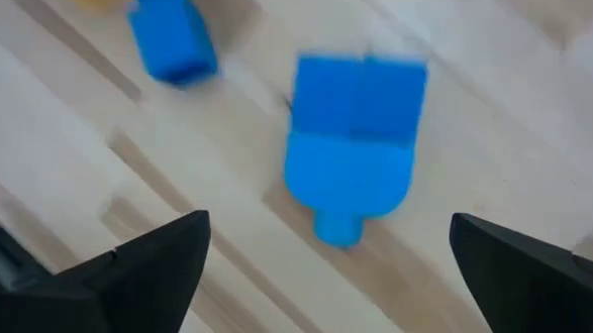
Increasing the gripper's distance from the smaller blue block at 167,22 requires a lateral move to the right.
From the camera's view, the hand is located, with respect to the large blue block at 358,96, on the left.
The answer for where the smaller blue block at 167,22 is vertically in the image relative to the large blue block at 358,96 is up.
